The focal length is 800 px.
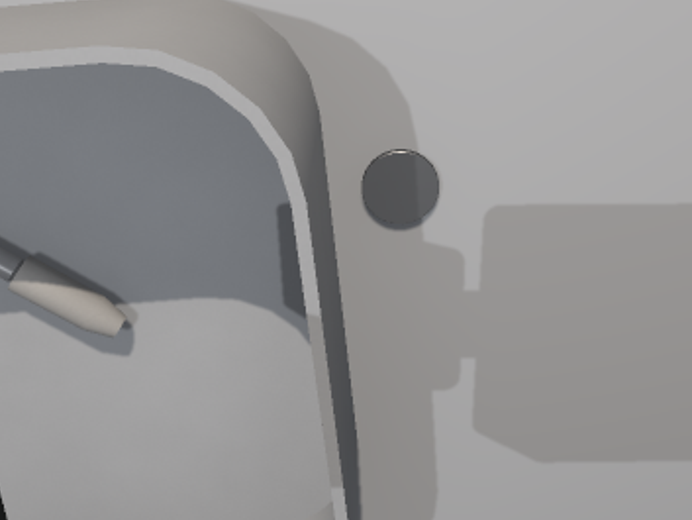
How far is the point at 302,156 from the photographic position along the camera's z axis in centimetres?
14.5

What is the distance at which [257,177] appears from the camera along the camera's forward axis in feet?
0.619

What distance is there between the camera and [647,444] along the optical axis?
22.7 centimetres

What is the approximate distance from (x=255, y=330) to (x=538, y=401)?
0.265 ft

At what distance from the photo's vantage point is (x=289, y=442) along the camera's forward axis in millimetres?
224

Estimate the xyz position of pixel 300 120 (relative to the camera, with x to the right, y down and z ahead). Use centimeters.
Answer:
(-0.8, -2.6, 15.2)

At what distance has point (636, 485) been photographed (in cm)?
23.4

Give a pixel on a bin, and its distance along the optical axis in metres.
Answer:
(210,348), 0.210 metres

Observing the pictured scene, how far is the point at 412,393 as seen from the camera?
220 mm

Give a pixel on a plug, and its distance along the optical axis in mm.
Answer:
[10, 265], 192 mm

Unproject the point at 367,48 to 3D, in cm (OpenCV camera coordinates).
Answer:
(0.5, -4.7, 17.8)

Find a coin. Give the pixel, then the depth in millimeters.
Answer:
(400, 187), 190 millimeters

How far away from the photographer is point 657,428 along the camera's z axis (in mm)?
224

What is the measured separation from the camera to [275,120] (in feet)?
0.441
